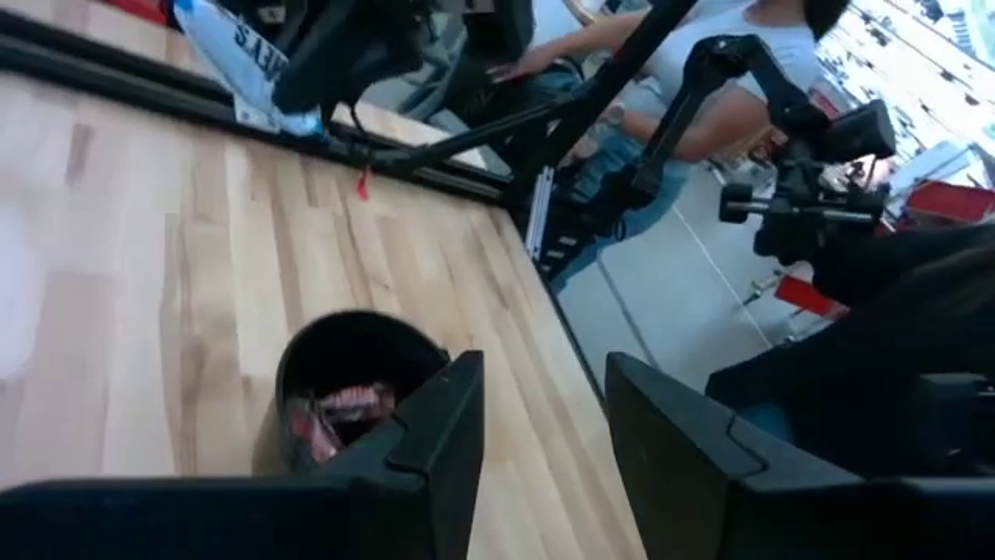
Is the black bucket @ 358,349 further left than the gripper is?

yes

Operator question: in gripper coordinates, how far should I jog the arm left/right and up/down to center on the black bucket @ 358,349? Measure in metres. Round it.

0.13 left, 0.14 down

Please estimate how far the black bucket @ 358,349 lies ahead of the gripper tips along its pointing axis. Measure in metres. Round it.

0.27

